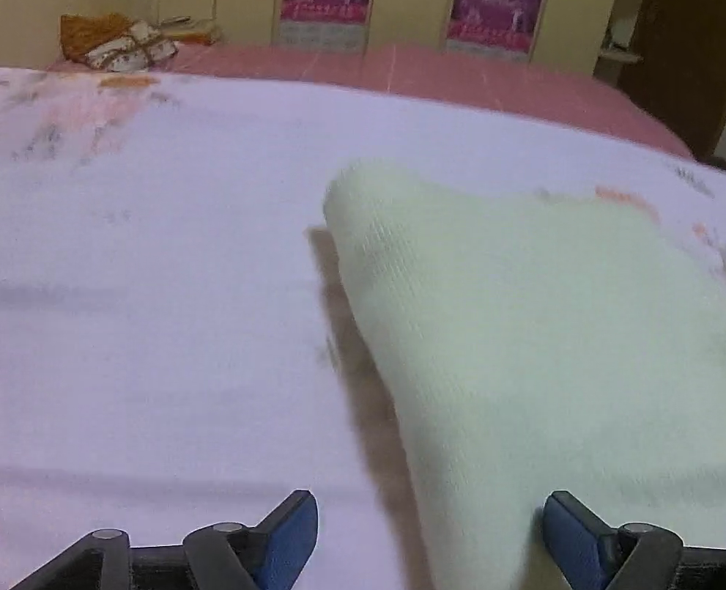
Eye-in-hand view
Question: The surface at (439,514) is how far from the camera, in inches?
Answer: 6.0 in

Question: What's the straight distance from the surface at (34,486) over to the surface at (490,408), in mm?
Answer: 167 mm

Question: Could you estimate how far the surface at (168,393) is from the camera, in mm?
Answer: 206 mm

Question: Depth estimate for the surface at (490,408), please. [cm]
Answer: 17.4 cm

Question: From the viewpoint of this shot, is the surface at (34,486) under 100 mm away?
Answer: nope

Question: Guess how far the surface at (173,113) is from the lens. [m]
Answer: 0.401 m

